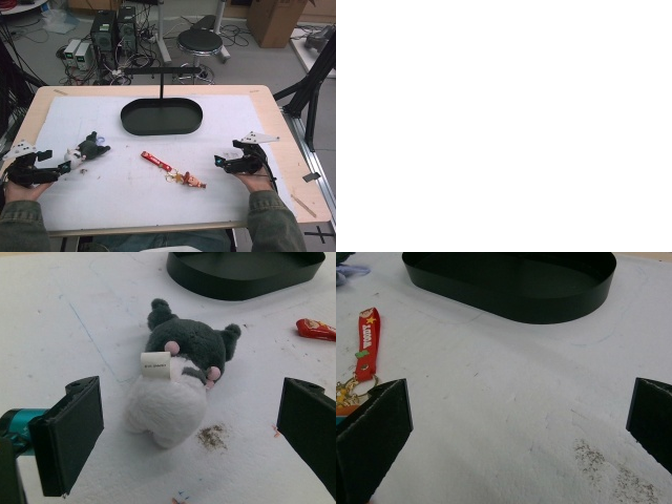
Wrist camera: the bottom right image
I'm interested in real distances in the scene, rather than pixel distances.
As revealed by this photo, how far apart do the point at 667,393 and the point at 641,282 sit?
0.823 feet

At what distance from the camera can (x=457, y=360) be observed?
0.693ft

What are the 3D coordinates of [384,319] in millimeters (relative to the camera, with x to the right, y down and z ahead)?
(-144, -70, 267)

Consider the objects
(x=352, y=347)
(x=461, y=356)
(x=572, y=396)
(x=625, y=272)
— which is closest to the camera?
(x=572, y=396)

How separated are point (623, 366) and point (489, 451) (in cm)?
12.8

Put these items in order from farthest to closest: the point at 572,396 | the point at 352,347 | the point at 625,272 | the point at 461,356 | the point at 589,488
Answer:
the point at 625,272
the point at 352,347
the point at 461,356
the point at 572,396
the point at 589,488

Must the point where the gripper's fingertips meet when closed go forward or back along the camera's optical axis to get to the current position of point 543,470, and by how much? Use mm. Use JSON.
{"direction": "forward", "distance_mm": 29}

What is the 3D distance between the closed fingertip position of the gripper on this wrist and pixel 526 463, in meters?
0.059

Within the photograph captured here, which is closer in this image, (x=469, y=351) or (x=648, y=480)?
(x=648, y=480)

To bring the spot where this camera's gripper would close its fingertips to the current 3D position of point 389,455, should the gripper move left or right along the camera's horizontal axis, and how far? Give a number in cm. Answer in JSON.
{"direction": "left", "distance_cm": 4.2}

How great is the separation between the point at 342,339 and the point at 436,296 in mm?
122

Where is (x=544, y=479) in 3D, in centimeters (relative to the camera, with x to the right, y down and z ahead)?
(2.4, 6.1, 13.9)

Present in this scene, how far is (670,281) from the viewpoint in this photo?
0.269 metres

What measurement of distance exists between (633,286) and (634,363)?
128 millimetres

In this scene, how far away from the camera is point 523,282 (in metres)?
0.294

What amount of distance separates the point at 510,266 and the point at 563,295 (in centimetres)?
10.8

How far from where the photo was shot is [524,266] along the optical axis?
324mm

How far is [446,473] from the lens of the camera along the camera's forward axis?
0.474 feet

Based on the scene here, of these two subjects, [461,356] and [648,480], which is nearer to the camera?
[648,480]

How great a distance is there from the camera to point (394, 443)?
77 millimetres

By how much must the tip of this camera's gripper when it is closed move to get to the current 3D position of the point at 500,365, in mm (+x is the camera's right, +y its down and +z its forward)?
(-7, -18, 90)

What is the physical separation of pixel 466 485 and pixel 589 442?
83mm

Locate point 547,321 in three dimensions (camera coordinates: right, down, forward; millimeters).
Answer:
(44, -57, 233)

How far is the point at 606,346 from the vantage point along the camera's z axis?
0.684 ft

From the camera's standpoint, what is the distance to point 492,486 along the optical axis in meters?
0.138

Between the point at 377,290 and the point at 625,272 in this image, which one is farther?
the point at 377,290

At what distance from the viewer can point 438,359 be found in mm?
214
